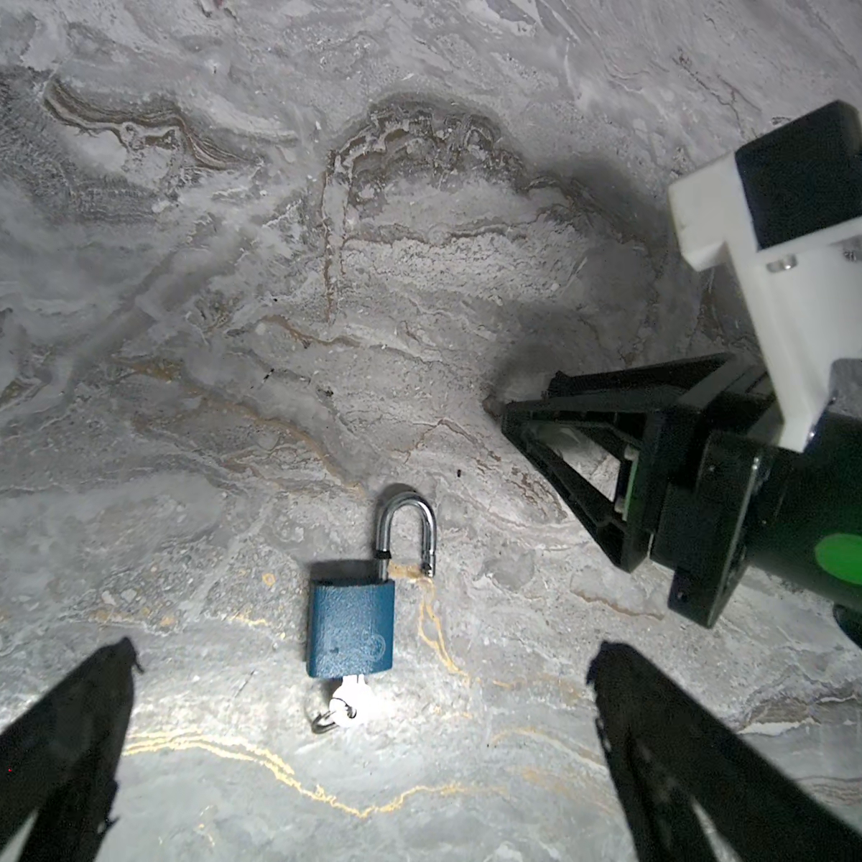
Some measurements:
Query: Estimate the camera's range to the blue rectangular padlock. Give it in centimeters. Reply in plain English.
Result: I'd say 20.4 centimeters.
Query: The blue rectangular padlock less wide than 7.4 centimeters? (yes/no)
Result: Yes.
